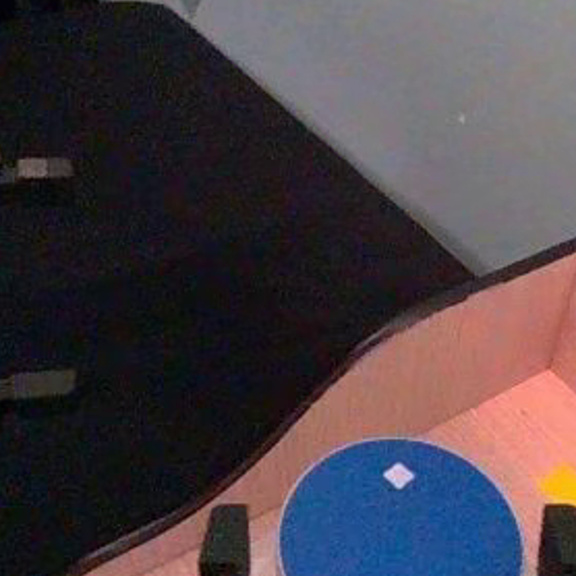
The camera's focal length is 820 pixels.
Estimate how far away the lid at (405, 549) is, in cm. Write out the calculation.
Real span ~ 4.6 cm
Edges: (278, 549), (523, 549)
Apparent span = 523 - 278 = 245 px
Distance = focal length * real span / apparent span = 820 * 4.6 / 245 = 15.4 cm
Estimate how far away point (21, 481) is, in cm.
34.3
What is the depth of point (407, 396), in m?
0.25
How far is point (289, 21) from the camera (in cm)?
55.3
